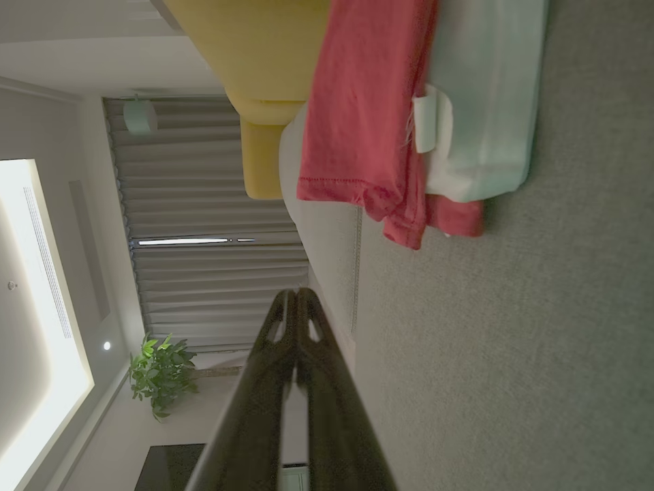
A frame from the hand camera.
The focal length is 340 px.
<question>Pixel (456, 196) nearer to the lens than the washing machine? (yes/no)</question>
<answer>not in this picture</answer>
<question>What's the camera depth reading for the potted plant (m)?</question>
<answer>3.09</answer>
